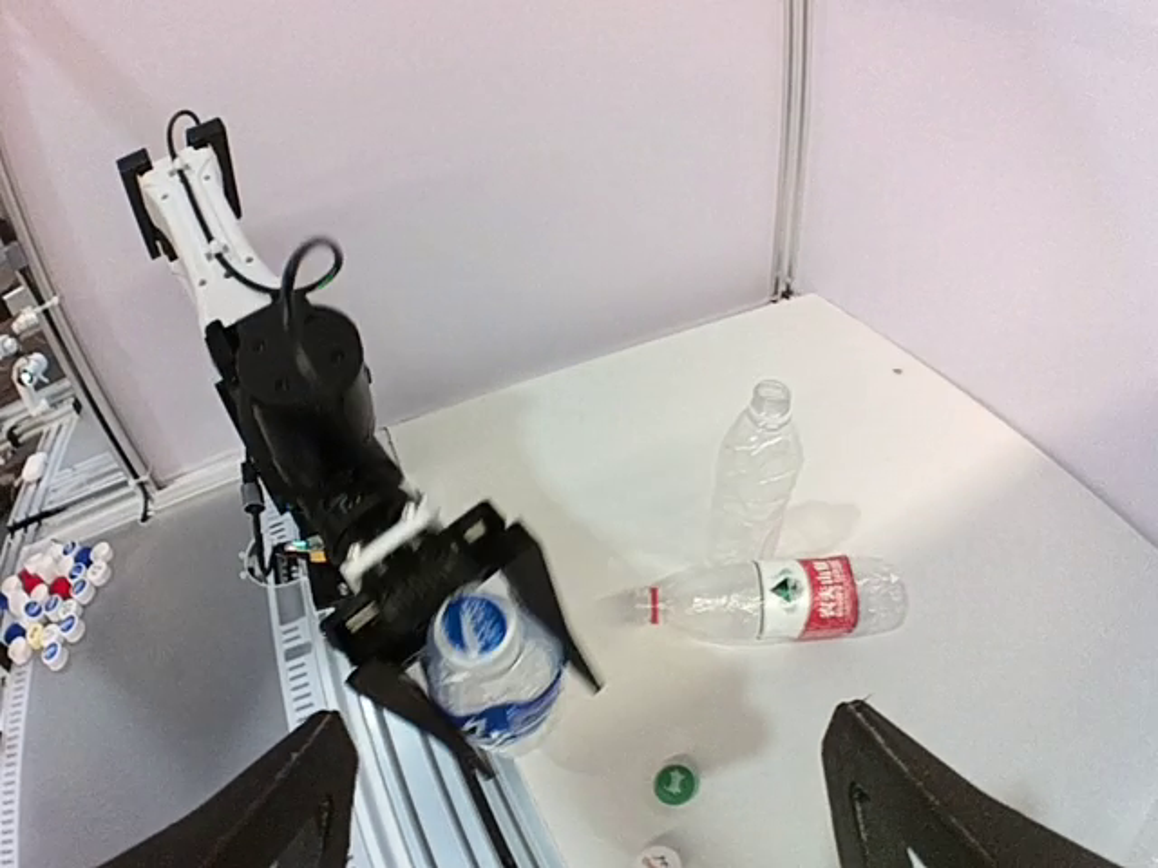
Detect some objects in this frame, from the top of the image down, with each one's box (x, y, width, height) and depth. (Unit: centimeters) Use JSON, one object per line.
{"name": "clear plastic bottle", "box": [709, 380, 94, 182], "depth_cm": 43.2}
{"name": "clear plastic bottle", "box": [635, 555, 271, 89], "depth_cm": 45.4}
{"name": "white bottle cap", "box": [85, 561, 27, 27], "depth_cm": 57.0}
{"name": "white bottle cap", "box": [72, 577, 24, 29], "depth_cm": 54.6}
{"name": "white bottle cap", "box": [431, 591, 90, 80], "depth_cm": 21.1}
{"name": "white bottle cap", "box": [60, 615, 27, 29], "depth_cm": 50.4}
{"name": "green bottle cap", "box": [653, 761, 45, 46], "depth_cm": 39.0}

